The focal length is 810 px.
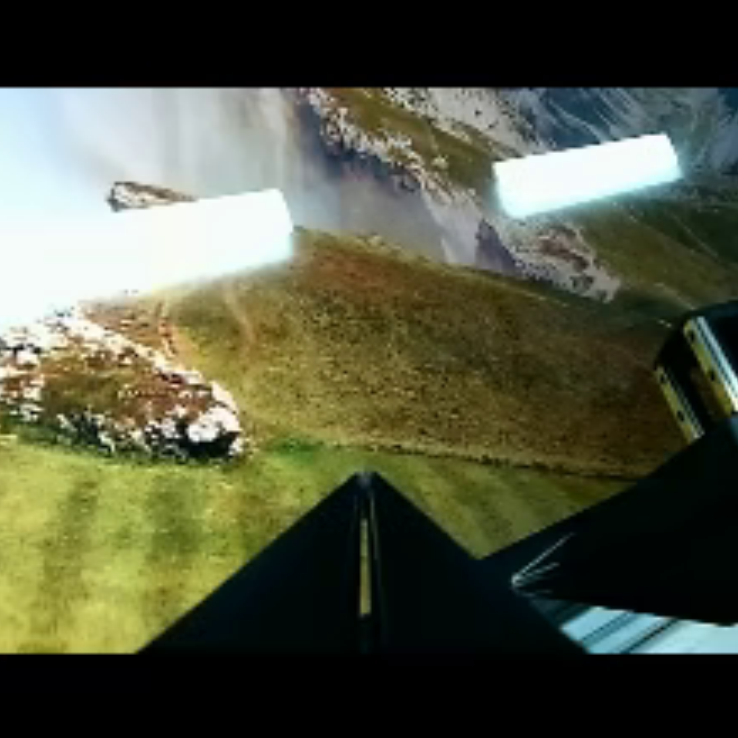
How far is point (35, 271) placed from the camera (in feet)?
1.474

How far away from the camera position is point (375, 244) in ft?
1.852

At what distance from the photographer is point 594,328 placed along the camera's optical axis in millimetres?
624

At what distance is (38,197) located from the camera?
46.6 centimetres

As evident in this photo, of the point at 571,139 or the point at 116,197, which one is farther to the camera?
the point at 571,139

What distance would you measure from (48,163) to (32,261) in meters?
0.066

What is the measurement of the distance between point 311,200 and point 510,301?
0.162 m

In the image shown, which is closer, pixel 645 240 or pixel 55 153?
pixel 55 153

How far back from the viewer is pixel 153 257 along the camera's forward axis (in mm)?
483

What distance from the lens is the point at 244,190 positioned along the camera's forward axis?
1.739 ft

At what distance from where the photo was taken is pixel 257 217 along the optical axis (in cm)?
52.4

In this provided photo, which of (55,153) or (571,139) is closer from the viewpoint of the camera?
(55,153)

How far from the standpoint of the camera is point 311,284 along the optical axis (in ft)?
1.716

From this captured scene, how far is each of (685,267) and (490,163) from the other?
0.659 ft

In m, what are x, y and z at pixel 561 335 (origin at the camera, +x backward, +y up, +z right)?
(-0.602, 0.025, 0.141)

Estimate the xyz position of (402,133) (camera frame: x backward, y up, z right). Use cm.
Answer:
(-60.4, 17.5, 2.5)

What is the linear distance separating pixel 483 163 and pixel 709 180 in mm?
253

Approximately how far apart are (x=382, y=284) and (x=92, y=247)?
189 millimetres

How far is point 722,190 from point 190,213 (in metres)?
0.510

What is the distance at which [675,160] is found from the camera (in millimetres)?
736

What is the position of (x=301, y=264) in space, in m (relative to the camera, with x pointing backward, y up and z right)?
(-0.526, 0.068, -0.044)
